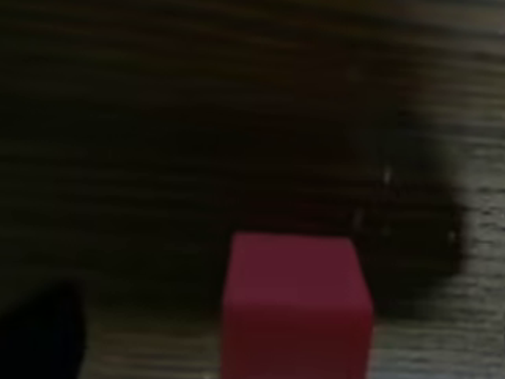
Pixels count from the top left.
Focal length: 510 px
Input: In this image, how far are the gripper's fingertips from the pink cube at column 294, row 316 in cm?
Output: 1.9 centimeters.
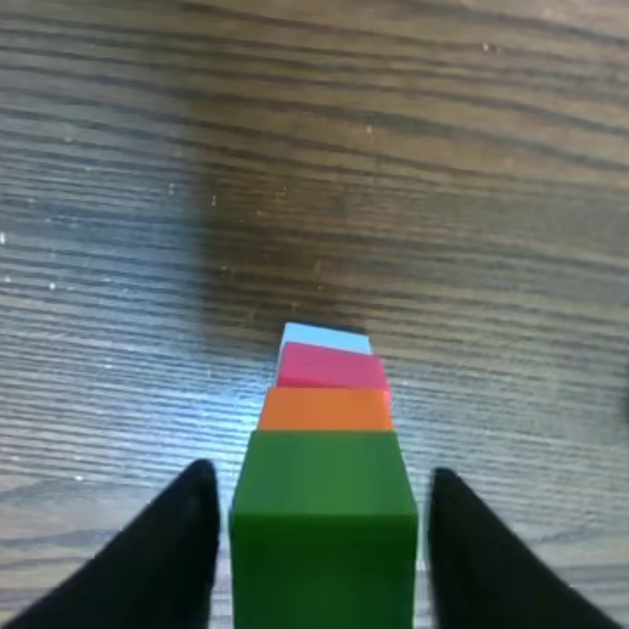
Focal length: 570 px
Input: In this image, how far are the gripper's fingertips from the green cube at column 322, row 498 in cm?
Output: 1.8 centimeters.
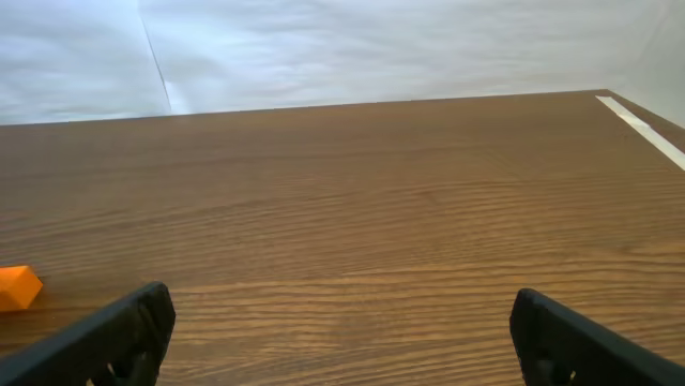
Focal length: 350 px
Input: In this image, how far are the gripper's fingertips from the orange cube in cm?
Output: 33.7 centimeters.
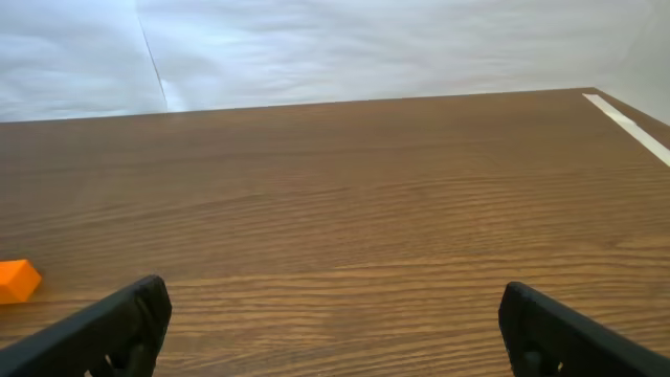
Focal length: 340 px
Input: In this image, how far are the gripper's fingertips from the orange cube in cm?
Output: 33.5 centimeters.
